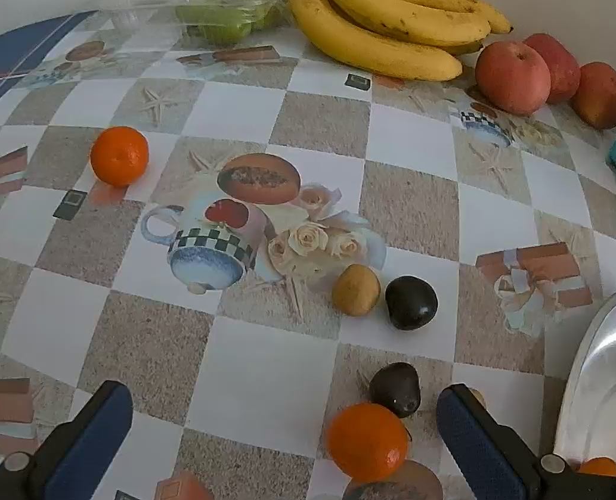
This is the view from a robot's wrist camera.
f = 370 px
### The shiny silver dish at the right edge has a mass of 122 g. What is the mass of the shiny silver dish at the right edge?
The shiny silver dish has a mass of 122 g.

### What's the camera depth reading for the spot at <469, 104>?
11.5 inches.

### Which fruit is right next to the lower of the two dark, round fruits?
A small orange

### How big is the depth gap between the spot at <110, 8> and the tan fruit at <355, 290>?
3.6 inches.

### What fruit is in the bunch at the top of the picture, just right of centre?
Bananas

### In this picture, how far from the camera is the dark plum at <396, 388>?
6.3 inches.

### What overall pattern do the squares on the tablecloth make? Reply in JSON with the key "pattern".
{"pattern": "checkered"}

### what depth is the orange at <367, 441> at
5.3 inches.

